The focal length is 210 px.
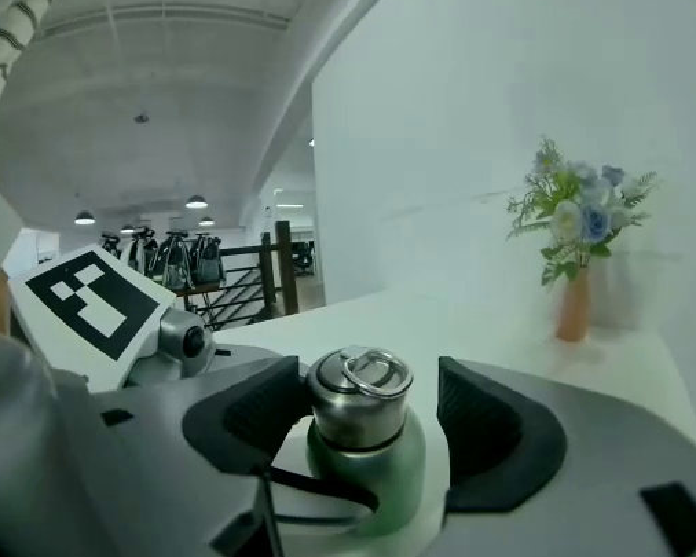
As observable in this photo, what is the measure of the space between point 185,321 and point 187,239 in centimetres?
207.7

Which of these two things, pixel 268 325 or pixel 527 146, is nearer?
pixel 527 146

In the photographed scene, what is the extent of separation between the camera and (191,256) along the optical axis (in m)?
1.635

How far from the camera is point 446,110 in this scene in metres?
0.441

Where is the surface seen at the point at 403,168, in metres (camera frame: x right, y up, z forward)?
(0.187, 0.371, 0.627)

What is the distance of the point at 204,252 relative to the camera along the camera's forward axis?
5.649 feet

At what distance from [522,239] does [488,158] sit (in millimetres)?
212

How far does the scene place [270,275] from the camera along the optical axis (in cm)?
265.0

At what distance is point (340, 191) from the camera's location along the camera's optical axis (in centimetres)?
101.5

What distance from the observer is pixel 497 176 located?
1.256 feet

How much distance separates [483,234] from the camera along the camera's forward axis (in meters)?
0.446

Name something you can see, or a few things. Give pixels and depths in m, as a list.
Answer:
- lid [361,388]: 0.081 m

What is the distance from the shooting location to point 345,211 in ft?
3.258

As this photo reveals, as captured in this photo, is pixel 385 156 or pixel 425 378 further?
pixel 385 156

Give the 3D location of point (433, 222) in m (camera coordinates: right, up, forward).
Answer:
(0.255, 0.166, 0.570)

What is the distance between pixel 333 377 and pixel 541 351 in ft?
1.235

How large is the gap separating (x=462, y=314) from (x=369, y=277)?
1.591 ft

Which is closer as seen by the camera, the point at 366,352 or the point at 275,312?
the point at 366,352
